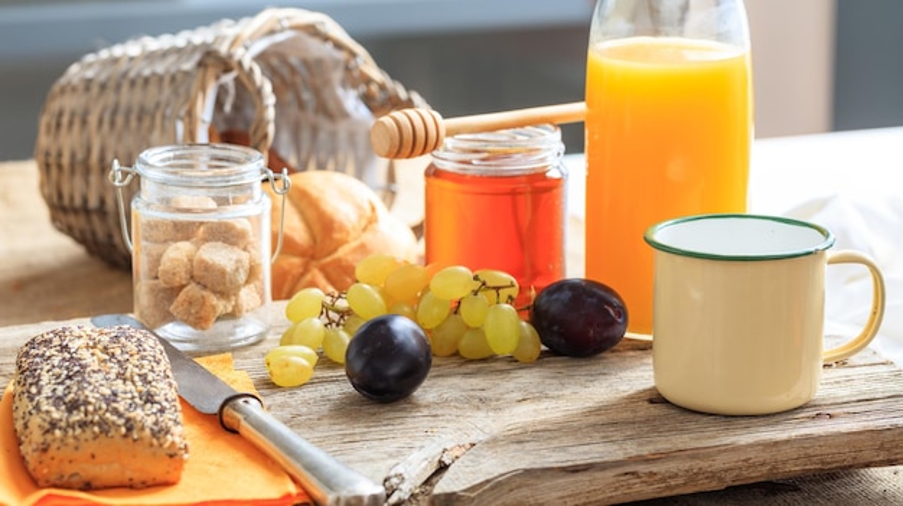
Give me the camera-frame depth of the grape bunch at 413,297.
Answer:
approx. 102.0 cm
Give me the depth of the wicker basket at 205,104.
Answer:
approx. 121.7 cm
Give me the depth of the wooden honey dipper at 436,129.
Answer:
approx. 101.3 cm
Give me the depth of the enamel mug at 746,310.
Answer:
approx. 89.0 cm
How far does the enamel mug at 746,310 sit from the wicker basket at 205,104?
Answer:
approx. 44.9 cm
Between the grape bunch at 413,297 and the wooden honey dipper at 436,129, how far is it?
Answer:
approx. 8.8 cm
